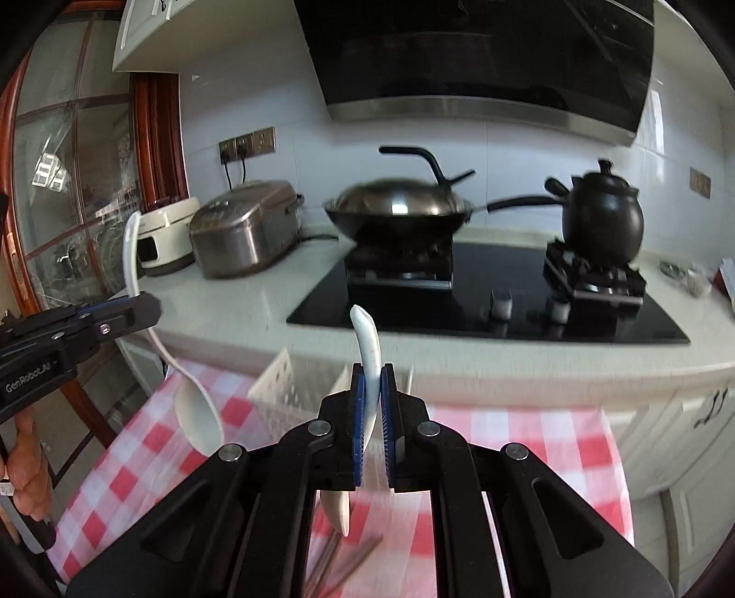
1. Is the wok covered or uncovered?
Covered with a lid
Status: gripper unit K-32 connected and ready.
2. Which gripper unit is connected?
K-32
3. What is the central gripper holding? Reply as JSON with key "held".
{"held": "white utensil"}
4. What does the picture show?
A kitchen with cookware on a counter and stove, and black grippers handling white utensils above a checked table.
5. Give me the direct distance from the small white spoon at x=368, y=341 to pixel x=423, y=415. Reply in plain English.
Straight line: 3.9 centimeters.
